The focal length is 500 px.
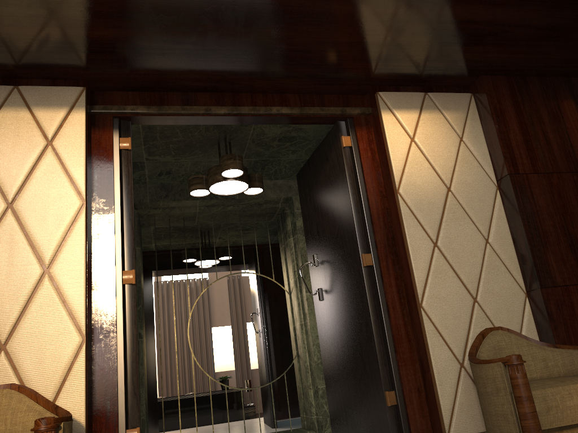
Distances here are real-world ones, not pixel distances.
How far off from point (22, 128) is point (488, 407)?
2.29 m

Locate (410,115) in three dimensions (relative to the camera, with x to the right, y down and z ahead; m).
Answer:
(0.66, -0.55, 2.73)

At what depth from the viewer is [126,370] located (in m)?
2.17

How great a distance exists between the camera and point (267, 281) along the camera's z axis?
13.9 ft

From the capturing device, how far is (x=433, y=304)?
240 centimetres

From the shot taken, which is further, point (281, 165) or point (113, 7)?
point (281, 165)

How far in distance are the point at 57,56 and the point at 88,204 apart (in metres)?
0.68

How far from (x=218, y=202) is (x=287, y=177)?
2.01 feet

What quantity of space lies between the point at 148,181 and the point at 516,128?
2627mm

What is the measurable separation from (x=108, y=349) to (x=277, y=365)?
82.5 inches

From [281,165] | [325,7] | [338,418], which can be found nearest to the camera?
[325,7]

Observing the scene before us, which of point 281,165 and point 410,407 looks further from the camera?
point 281,165

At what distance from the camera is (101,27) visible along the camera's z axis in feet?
6.87

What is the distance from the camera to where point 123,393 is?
2.12 meters

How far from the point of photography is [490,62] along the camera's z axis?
2720 mm

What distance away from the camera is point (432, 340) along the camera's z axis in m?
2.34

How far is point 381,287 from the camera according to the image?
8.32 feet

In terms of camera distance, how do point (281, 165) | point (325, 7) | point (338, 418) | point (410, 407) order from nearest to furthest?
1. point (325, 7)
2. point (410, 407)
3. point (338, 418)
4. point (281, 165)

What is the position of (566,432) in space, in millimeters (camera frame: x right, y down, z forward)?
(1203, 934, 2166)

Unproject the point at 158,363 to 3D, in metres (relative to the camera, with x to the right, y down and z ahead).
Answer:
(-1.00, 1.13, 3.83)

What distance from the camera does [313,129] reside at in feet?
11.2

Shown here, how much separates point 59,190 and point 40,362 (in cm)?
72

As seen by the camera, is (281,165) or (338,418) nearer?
(338,418)
